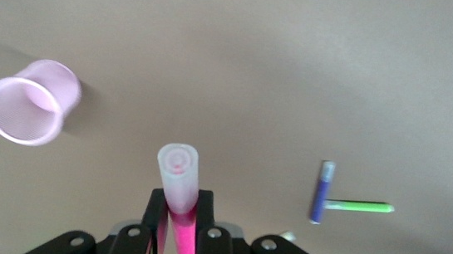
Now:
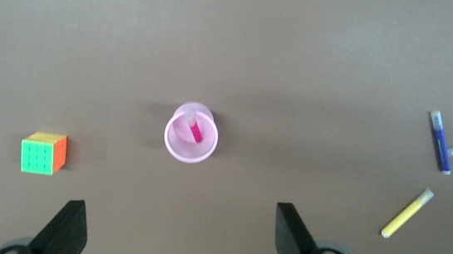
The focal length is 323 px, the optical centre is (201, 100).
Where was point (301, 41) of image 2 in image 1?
[217, 36]
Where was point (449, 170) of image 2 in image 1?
[317, 221]
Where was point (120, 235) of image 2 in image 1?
out of view
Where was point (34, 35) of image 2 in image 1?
out of view
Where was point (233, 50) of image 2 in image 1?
[128, 14]
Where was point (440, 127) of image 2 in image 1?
[328, 179]
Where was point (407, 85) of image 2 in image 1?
[314, 126]
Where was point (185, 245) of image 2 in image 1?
[11, 216]
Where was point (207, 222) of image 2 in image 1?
[43, 199]
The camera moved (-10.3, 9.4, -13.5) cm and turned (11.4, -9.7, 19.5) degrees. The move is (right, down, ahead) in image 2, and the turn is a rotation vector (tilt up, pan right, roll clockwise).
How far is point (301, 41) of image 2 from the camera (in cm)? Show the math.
Same point in image 1: (217, 36)
Lens distortion: small
With the camera's turn undone = (217, 36) rotated by (-11.4, 9.7, -19.5) degrees = (259, 89)
Disparity in y = 89 − 41 = 48 px
Pixels from centre = 89 − 100 = -11 px
Depth = (focal length × move down − pixels from centre × move ahead) / disparity = (323 × 9.4 − (-11) × (-13.5)) / 48 = (3036.2 − 148.5) / 48 = 2887.7 / 48 = 60.2 cm
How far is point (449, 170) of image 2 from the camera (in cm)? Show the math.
Same point in image 1: (317, 221)
Lens distortion: small
With the camera's turn undone = (317, 221) rotated by (-11.4, 9.7, -19.5) degrees = (451, 249)
Disparity in y = 249 − 170 = 79 px
Pixels from centre = 249 − 100 = 149 px
Depth = (focal length × move down − pixels from centre × move ahead) / disparity = (323 × 9.4 − 149 × (-13.5)) / 79 = (3036.2 − (-2011.5)) / 79 = 5047.7 / 79 = 63.9 cm
